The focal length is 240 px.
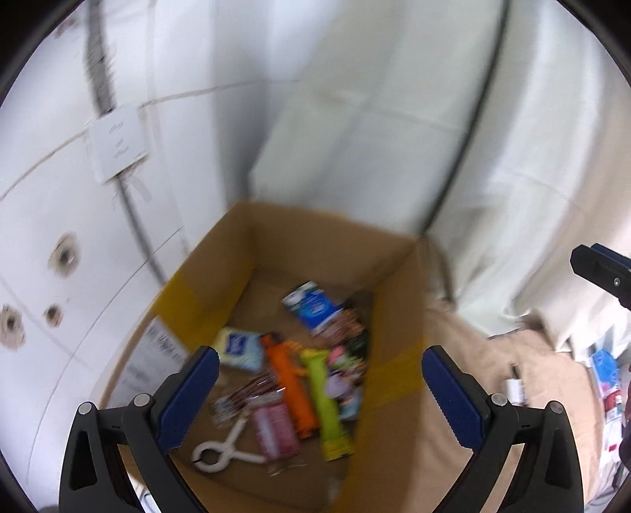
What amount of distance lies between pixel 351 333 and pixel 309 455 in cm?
18.2

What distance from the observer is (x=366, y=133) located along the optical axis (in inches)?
8.72

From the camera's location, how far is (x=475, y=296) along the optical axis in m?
0.371

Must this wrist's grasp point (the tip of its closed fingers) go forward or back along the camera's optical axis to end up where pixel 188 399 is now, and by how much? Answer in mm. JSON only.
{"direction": "back", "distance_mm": 59}

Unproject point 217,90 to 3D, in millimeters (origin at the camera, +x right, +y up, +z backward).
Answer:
(-123, 224, -219)

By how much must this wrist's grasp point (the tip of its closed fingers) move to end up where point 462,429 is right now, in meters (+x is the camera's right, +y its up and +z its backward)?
(0.051, -0.020, 0.070)

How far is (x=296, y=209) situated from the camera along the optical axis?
307 millimetres

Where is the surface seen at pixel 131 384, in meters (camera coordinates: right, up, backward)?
(-0.178, -0.108, -0.163)

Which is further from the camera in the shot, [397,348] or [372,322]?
[372,322]

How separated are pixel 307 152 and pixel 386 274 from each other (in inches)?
7.82

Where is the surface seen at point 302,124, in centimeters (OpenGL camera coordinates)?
(-1.6, 16.5, -23.6)

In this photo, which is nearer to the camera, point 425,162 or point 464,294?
point 425,162

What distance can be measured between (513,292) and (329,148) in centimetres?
42.4

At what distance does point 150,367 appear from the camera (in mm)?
189

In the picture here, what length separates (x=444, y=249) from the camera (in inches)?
12.58

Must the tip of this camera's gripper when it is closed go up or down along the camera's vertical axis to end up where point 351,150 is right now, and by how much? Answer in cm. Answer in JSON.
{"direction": "up", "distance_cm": 16.8}

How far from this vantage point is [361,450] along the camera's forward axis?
0.218m

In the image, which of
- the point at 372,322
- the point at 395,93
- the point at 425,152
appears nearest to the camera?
the point at 395,93

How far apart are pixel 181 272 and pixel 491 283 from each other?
18.24 inches

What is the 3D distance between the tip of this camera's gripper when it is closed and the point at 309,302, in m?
0.236

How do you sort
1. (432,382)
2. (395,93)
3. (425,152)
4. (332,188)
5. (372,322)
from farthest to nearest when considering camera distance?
(372,322) > (332,188) > (425,152) > (395,93) > (432,382)

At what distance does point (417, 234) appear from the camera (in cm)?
33.0

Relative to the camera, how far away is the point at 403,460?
5.65 inches

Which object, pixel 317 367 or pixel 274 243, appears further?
pixel 274 243

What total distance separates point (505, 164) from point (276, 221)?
1.016ft

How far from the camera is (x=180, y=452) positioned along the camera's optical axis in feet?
0.693

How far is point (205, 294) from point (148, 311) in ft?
0.292
